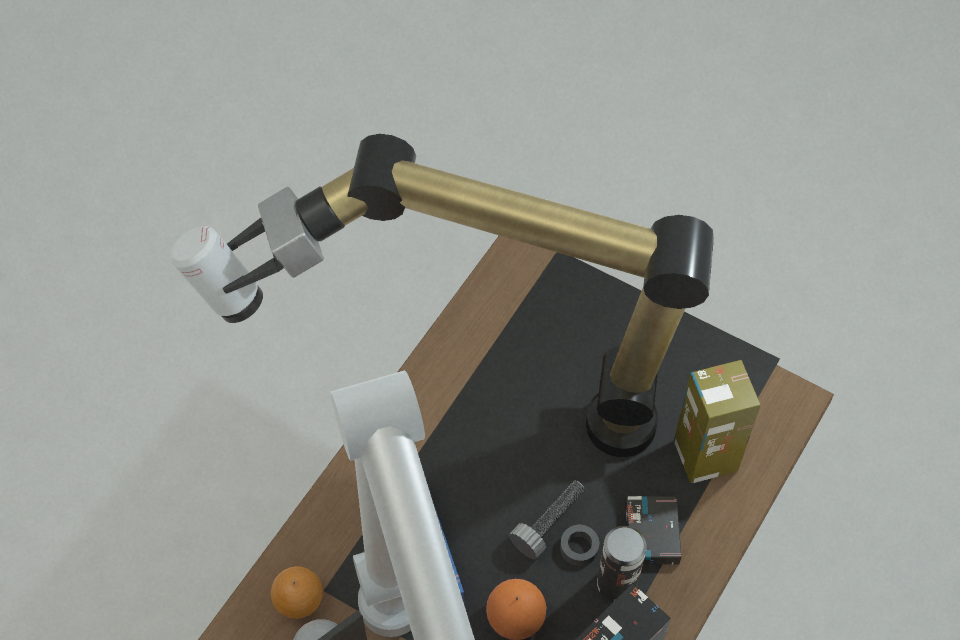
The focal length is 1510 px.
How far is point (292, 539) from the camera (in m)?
2.018
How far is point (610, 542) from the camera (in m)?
1.872
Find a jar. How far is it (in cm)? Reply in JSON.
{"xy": [215, 273], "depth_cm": 187.4}
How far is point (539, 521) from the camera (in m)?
2.000
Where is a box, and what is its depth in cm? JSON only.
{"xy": [716, 421], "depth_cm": 190.7}
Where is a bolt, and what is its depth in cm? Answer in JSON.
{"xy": [533, 534], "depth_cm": 197.2}
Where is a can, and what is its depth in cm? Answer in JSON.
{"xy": [620, 561], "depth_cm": 186.0}
